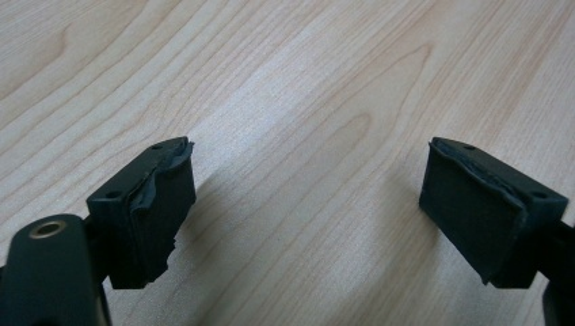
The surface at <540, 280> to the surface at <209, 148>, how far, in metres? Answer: 0.111 m
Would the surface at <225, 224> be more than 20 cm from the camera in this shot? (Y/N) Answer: N
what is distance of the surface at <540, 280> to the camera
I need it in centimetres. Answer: 8.4 cm
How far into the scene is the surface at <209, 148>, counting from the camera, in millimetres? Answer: 109 mm
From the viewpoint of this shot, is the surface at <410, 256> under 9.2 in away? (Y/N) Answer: Y
